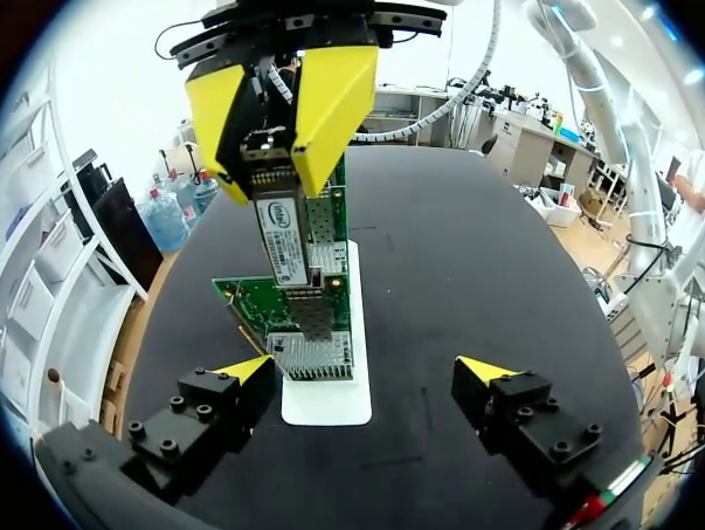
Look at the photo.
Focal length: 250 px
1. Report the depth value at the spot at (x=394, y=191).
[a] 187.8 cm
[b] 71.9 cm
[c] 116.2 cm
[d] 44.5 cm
[d] 44.5 cm
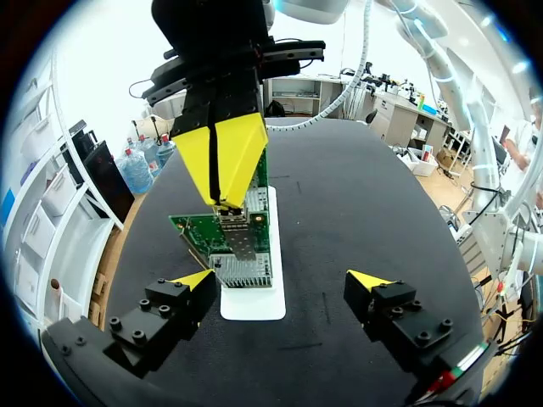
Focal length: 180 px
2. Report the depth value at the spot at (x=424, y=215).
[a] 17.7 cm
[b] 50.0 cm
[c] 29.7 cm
[c] 29.7 cm
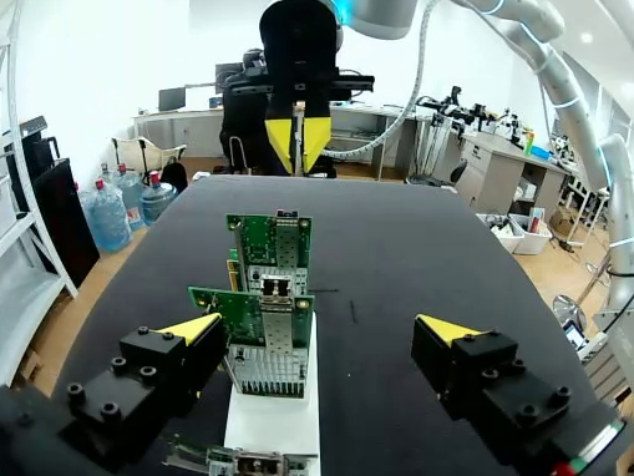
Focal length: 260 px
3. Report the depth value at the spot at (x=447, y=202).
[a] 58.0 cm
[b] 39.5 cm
[a] 58.0 cm
